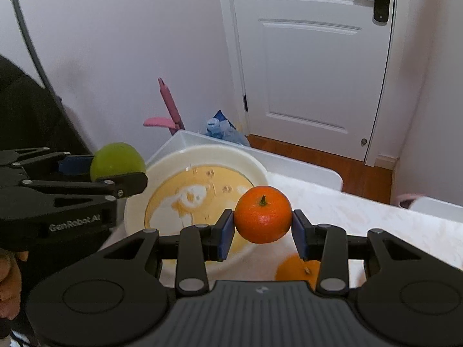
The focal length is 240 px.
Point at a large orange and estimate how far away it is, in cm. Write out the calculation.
Location: (264, 210)
Opposite edges: (261, 186), (264, 243)
Span in the image = √((264 − 261)² + (243 − 186)²) = 57 px
Actual span ≈ 3.3 cm
Distance = focal length × actual span ÷ span in the image = 240 × 3.3 ÷ 57 = 13.9 cm
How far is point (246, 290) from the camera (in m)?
0.06
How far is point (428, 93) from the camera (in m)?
0.80
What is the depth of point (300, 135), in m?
1.45
